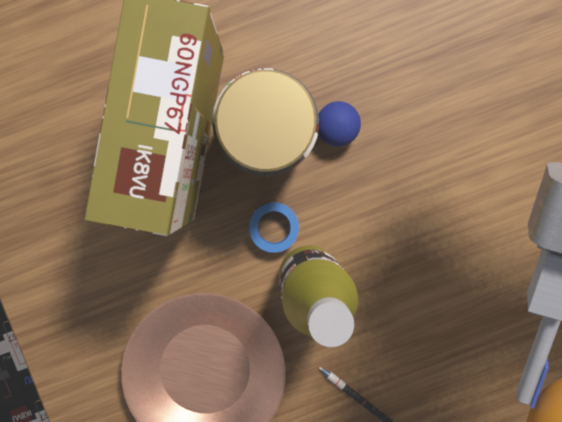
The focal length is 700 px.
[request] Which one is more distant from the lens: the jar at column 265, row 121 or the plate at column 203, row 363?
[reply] Looks like the plate.
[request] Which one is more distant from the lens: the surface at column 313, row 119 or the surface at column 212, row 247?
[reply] Looks like the surface at column 212, row 247.
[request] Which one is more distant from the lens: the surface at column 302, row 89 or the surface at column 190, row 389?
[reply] Looks like the surface at column 190, row 389.
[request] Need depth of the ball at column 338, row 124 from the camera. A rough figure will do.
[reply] Close to 65 centimetres.
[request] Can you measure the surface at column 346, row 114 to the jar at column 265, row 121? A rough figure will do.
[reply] That's roughly 13 centimetres.
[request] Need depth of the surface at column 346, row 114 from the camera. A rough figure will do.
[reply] Looks like 65 centimetres.
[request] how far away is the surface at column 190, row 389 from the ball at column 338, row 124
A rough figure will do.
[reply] That's roughly 30 centimetres.
